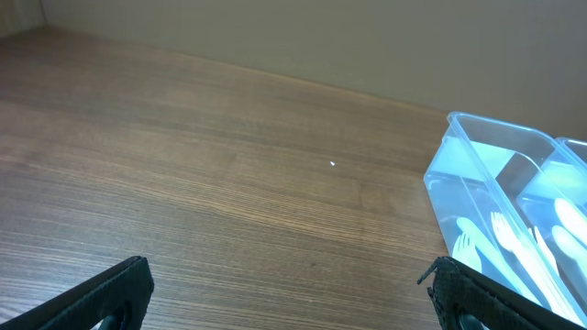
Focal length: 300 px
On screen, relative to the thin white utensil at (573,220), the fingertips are lower.
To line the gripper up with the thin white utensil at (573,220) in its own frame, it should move 303mm right and 120mm down.
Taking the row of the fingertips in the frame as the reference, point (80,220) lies above it.
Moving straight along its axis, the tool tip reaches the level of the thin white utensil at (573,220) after 189mm.
